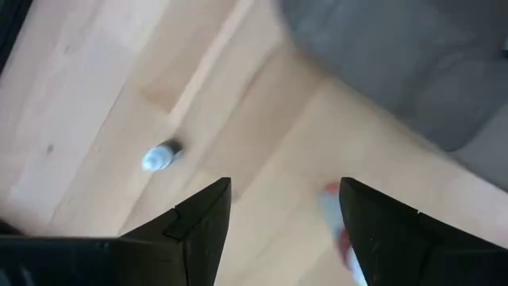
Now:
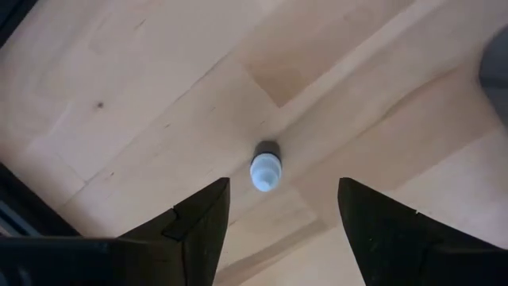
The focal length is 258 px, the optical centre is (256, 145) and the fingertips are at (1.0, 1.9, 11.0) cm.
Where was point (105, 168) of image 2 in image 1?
[65, 196]
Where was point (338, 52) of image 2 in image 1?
[196, 60]
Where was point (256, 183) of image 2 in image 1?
[149, 167]
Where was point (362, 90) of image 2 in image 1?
[222, 81]
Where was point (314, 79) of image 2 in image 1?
[186, 84]
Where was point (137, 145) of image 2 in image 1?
[83, 171]
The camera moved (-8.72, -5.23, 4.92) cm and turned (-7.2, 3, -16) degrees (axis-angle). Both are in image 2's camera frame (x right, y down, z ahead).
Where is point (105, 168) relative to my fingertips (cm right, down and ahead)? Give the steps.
Match in image 1: (65, 196)
Lens distortion: small
With the camera's turn undone = (65, 196) rotated by (7.2, -3, 16) degrees = (42, 107)
Parallax in x = 42 - 105 = -63 px
Pixels from centre = 42 - 256 = -214 px
Depth = (focal length * move right - pixels from centre * move ahead) / parallax = (258 * (-8.72) - (-214) * 4.92) / (-63) = (-2249.76 - (-1052.88)) / (-63) = -1196.88 / (-63) = 19.0 cm
Right of the camera = (x - centre x) * depth / focal length = (105 - 256) * 19.0 / 258 = -11.1 cm
Down from the camera = (y - centre y) * depth / focal length = (168 - 145) * 19.0 / 258 = 1.7 cm
Offset = (right, down, depth) - fingertips = (-11.1, 1.7, 19.0) - (1.0, 1.9, 11.0) = (-12.1, -0.2, 8.0) cm
If I closed now, would that point be between the fingertips? no
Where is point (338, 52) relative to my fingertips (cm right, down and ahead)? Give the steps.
Match in image 1: (196, 60)
Lens distortion: small
With the camera's turn undone = (196, 60) rotated by (7.2, -3, 16) degrees = (210, 5)
Parallax in x = 210 - 338 = -128 px
Pixels from centre = 210 - 256 = -46 px
Depth = (focal length * move right - pixels from centre * move ahead) / parallax = (258 * (-8.72) - (-46) * 4.92) / (-128) = (-2249.76 - (-226.32)) / (-128) = -2023.44 / (-128) = 15.8 cm
Right of the camera = (x - centre x) * depth / focal length = (338 - 256) * 15.8 / 258 = 5.0 cm
Down from the camera = (y - centre y) * depth / focal length = (52 - 145) * 15.8 / 258 = -5.7 cm
Offset = (right, down, depth) - fingertips = (5.0, -5.7, 15.8) - (1.0, 1.9, 11.0) = (4.0, -7.6, 4.8) cm
If I closed now, would that point be between the fingertips? no
